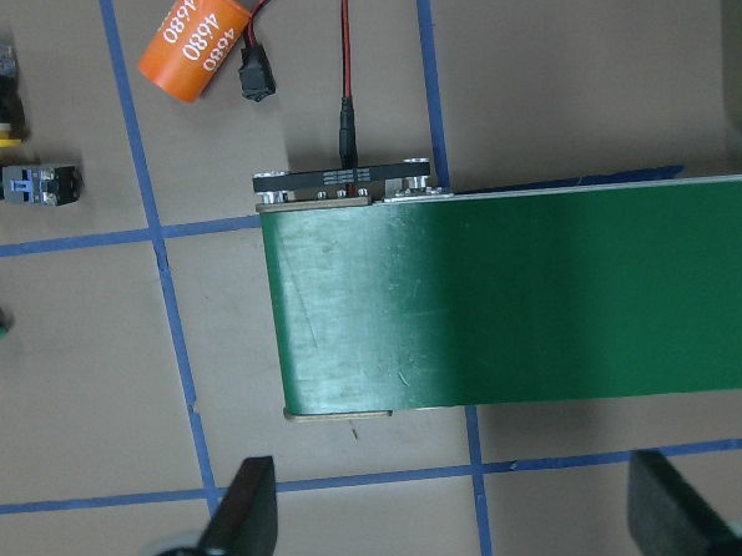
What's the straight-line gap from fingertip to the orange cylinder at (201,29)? 359 mm
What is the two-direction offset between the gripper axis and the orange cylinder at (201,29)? left by 155 mm, up by 189 mm
